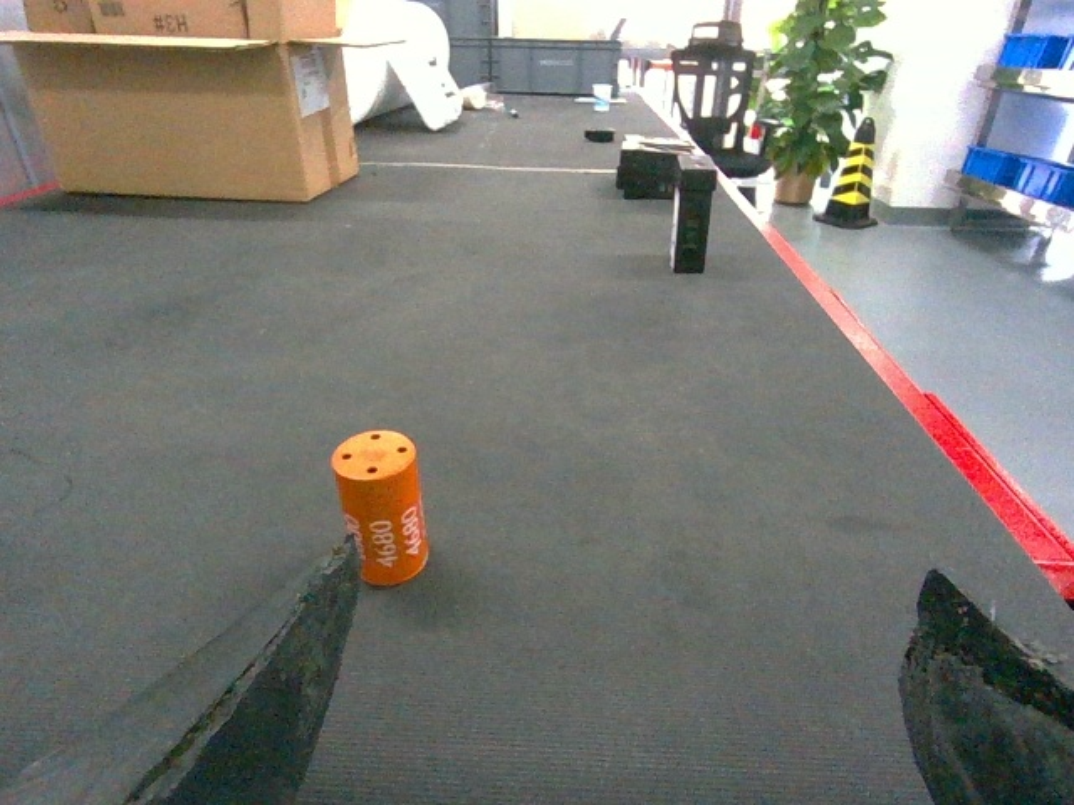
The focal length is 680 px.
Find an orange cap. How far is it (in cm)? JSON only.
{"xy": [375, 465], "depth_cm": 35.7}
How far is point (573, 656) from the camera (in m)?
0.352
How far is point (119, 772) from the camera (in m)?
0.060
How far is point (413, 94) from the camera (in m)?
1.826
